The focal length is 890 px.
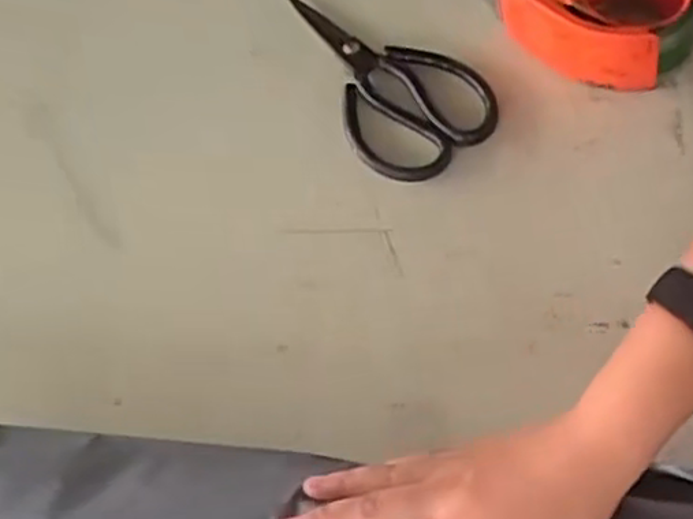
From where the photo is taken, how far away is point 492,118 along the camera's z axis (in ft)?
2.093

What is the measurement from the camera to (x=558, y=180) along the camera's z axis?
0.608 meters

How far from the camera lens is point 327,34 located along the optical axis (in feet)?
2.349

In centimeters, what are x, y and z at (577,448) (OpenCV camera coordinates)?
(11.1, 9.1, 41.2)

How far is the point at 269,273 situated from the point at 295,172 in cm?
8.3

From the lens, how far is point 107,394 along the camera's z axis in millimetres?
607

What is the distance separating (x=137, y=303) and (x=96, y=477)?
0.437 ft

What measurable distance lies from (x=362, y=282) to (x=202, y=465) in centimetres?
16.1

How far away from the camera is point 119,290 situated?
2.045 ft

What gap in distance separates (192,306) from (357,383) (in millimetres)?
121

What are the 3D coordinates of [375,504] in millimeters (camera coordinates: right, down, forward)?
(15, 124, 449)

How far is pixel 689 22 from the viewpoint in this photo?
1.948ft

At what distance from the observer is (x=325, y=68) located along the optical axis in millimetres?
714

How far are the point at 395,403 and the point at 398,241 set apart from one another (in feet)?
0.389

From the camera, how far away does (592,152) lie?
2.014 ft

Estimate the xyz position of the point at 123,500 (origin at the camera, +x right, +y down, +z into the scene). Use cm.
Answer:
(-11.4, 12.9, 50.2)

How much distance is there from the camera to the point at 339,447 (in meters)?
0.554

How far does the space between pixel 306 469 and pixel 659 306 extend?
0.216 meters
